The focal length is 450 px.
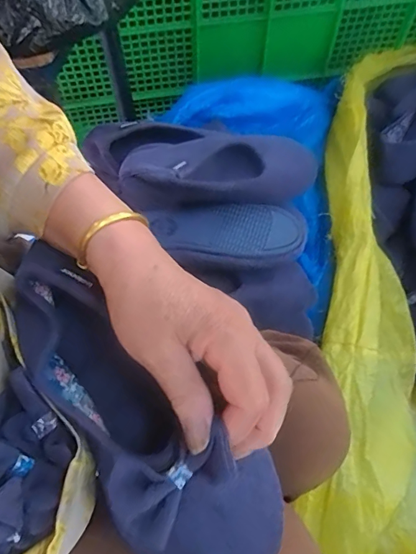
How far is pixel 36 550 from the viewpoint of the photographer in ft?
0.850

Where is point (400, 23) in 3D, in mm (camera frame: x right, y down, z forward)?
(390, -516, 923)

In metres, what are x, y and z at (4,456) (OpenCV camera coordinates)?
(-0.122, 0.108, 0.265)

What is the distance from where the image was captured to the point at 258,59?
0.961 metres

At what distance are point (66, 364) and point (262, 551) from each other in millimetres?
167

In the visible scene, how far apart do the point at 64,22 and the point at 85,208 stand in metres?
0.282

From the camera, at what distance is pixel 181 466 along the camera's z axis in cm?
24.6

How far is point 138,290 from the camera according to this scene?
10.06 inches

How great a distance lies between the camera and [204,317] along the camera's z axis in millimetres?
246

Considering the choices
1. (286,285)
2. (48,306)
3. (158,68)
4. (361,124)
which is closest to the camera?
(48,306)

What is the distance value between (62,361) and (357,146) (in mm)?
649

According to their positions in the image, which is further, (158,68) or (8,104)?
(158,68)

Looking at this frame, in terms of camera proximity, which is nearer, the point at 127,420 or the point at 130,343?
the point at 130,343

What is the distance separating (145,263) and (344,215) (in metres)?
0.521

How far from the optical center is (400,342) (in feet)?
2.456

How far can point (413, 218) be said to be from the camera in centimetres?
81.0

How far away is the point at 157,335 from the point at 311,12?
0.879 m

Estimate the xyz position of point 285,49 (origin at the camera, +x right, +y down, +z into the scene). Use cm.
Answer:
(16.4, -48.2, 94.9)

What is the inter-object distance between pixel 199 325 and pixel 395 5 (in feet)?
3.089

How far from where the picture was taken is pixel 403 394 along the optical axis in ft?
2.275

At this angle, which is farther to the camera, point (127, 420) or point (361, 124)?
point (361, 124)

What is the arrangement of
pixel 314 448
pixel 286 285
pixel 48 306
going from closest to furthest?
pixel 48 306
pixel 314 448
pixel 286 285

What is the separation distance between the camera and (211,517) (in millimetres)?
254
